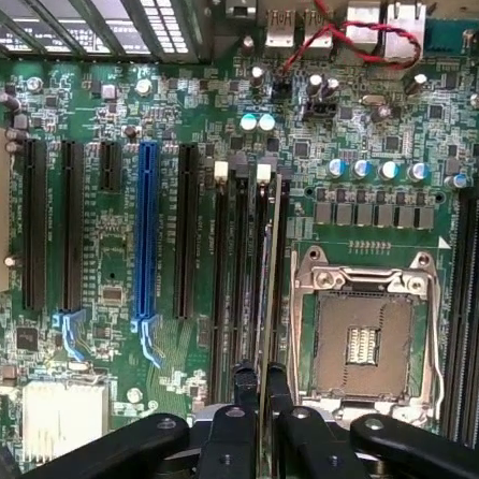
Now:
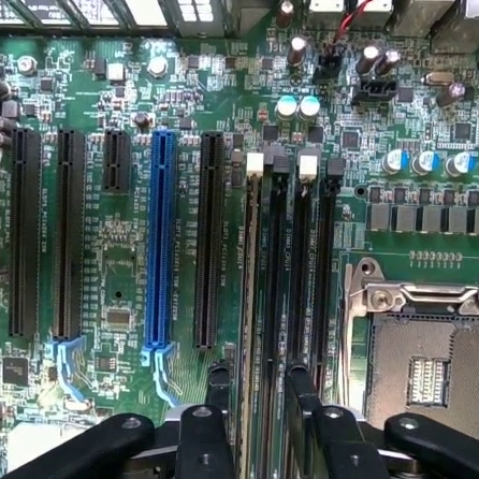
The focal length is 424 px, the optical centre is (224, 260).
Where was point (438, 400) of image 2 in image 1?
[371, 360]
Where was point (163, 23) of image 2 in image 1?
[147, 52]
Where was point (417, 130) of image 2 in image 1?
[355, 142]
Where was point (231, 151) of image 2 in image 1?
[204, 158]
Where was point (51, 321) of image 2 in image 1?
[57, 297]
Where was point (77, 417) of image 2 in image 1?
[79, 376]
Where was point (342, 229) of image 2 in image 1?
[294, 222]
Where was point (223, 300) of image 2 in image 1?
[198, 280]
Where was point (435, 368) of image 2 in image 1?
[368, 335]
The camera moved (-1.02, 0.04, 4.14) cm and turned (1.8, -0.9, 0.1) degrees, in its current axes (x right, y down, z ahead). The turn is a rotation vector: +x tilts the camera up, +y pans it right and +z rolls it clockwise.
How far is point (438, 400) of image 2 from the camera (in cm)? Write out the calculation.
In image 1: (371, 360)
Lens distortion: small
With the camera's turn undone = (371, 360) rotated by (-1.8, 0.9, -0.1) degrees = (380, 375)
Shift in x = 380 - 438 = -58 px
Pixels from centre = 380 - 224 = 156 px
Depth = (focal length · move right - pixels from centre · move ahead) / shift = (424 · (-1.02) - 156 · 4.14) / (-58) = (-432.48 - 645.84) / (-58) = -1078.32 / (-58) = 18.6 cm
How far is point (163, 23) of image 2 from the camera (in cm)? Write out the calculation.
In image 1: (147, 52)
Lens distortion: small
With the camera's turn undone = (147, 52) rotated by (-1.8, 0.9, -0.1) degrees = (155, 69)
Shift in y = 69 - 23 = 46 px
Pixels from centre = 69 - 260 = -191 px
Depth = (focal length · move down - pixels from centre · move ahead) / shift = (424 · 0.04 - (-191) · 4.14) / 46 = (16.96 - (-790.74)) / 46 = 807.7 / 46 = 17.6 cm
